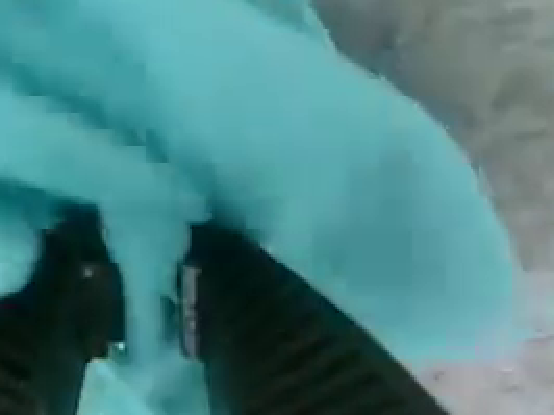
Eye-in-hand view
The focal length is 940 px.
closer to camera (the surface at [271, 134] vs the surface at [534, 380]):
The surface at [271, 134]
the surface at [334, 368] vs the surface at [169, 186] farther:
The surface at [169, 186]
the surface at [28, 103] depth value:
116mm
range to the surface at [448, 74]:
122mm
